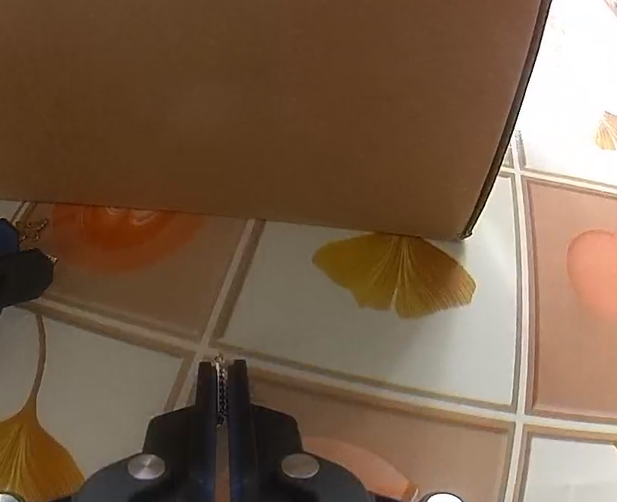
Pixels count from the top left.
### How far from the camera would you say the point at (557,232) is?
approx. 6.0 inches

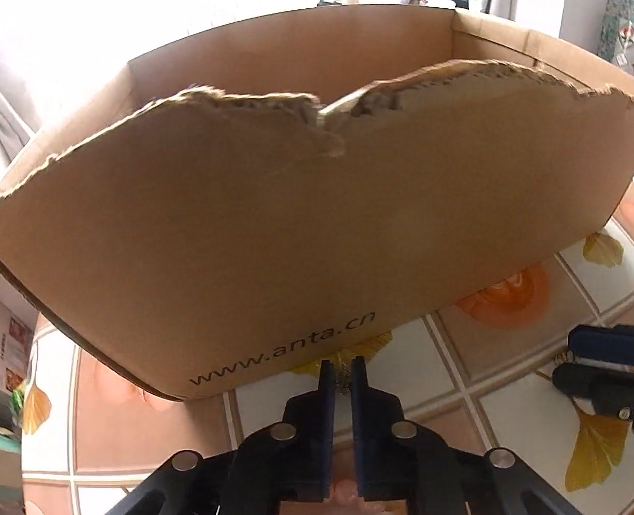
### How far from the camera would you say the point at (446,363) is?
approx. 4.6 inches

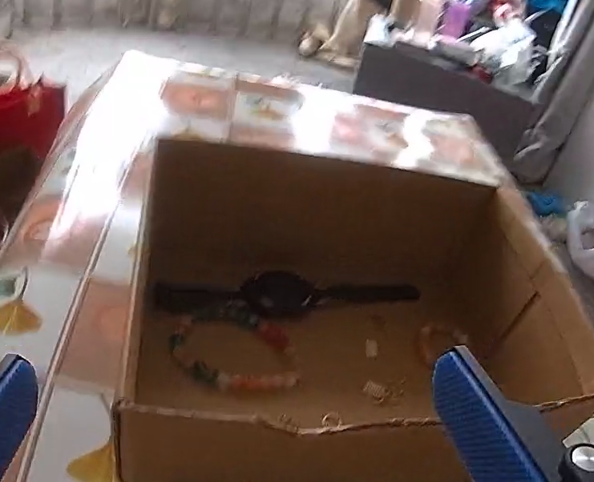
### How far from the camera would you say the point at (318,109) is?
approx. 27.0 inches

